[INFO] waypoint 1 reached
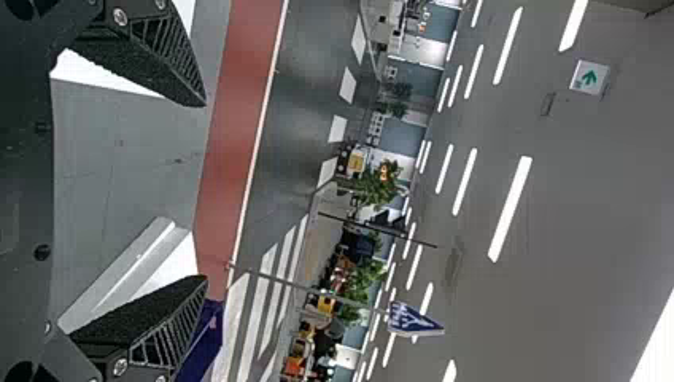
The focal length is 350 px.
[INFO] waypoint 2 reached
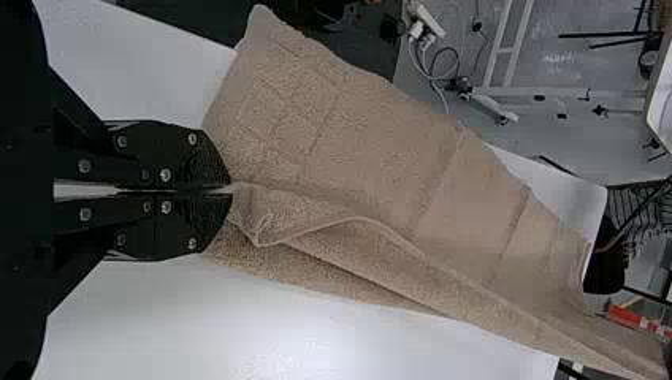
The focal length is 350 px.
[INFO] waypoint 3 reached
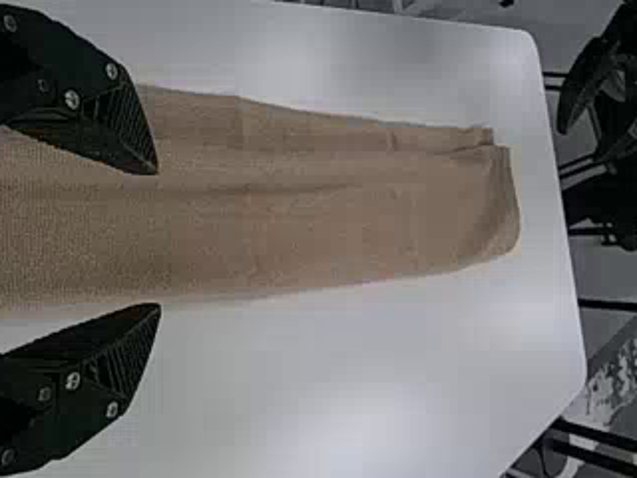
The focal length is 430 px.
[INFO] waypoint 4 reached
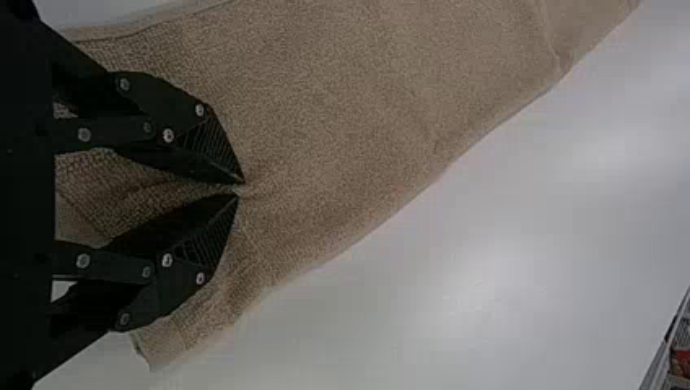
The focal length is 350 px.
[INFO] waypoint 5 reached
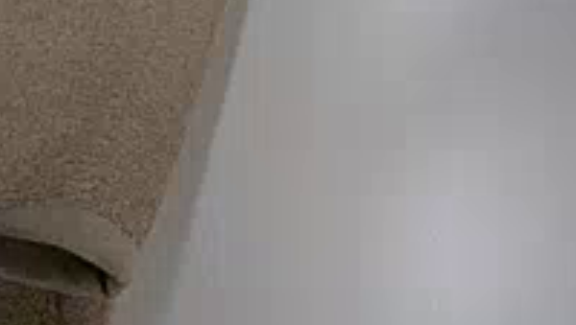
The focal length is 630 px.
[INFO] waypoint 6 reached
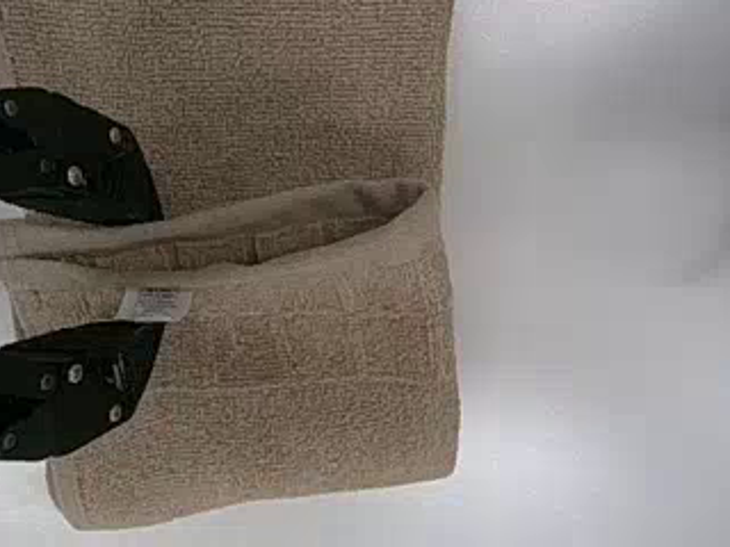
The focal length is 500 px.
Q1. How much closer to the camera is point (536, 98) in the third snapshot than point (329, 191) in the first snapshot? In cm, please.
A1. 748

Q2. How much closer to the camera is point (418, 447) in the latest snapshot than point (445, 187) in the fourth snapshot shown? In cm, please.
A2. 5

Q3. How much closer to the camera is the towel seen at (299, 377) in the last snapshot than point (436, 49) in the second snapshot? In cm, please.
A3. 126

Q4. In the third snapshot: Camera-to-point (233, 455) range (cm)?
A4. 36

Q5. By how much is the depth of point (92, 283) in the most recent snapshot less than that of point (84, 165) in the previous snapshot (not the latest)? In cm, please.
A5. 8

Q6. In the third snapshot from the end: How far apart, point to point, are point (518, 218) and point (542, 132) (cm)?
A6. 10

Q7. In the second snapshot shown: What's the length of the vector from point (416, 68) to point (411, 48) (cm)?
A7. 8

